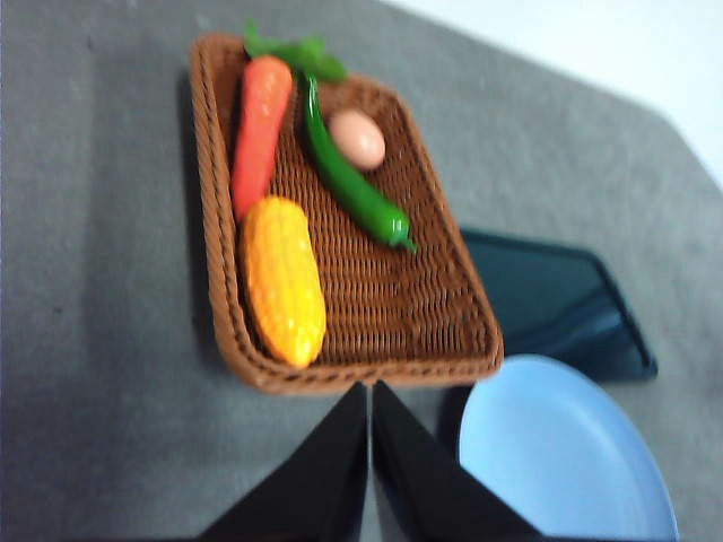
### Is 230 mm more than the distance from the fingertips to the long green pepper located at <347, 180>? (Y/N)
N

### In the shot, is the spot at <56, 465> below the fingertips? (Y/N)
Y

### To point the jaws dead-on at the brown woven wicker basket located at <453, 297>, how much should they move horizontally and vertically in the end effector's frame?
right 62 mm / down 84 mm

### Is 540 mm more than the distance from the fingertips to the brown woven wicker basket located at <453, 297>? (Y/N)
Y

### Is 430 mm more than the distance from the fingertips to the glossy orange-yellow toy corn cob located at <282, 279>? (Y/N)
Y

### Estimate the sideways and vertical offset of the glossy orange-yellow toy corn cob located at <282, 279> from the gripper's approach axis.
left 51 mm / down 35 mm

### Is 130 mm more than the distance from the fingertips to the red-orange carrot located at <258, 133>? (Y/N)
N

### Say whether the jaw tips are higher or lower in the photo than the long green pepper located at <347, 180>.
lower

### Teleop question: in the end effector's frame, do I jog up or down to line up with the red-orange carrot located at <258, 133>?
up

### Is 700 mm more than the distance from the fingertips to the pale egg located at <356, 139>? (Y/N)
Y

